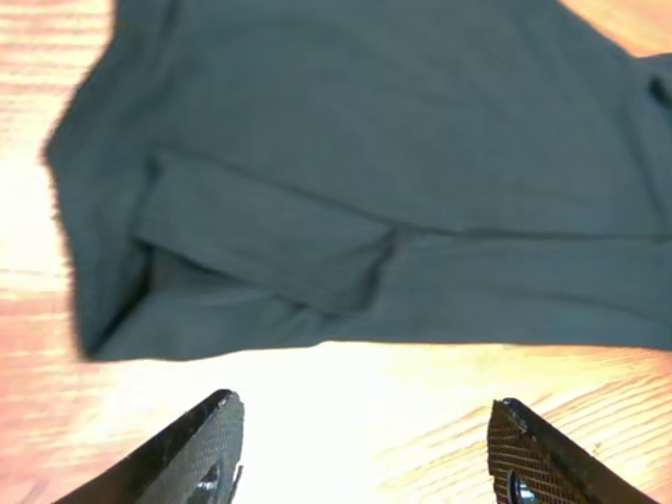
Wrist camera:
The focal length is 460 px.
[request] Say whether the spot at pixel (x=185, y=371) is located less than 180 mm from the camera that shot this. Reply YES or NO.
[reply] NO
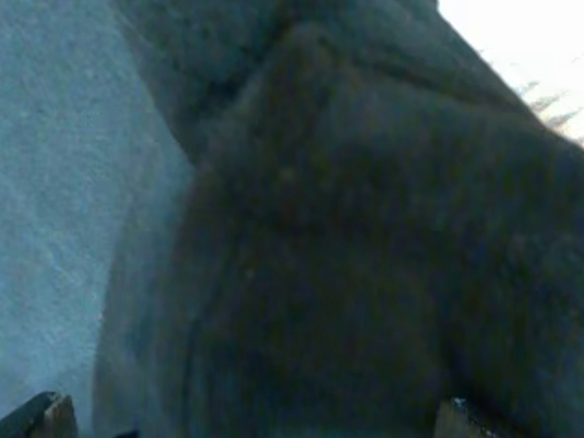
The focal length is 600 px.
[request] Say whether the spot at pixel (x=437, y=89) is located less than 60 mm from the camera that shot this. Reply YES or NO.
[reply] NO
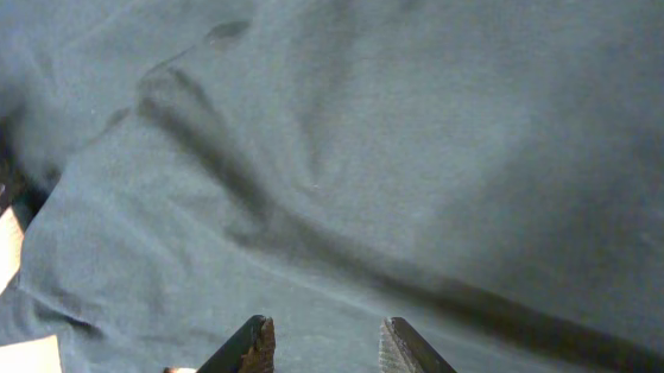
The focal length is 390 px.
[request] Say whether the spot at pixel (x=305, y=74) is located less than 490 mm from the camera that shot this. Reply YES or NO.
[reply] YES
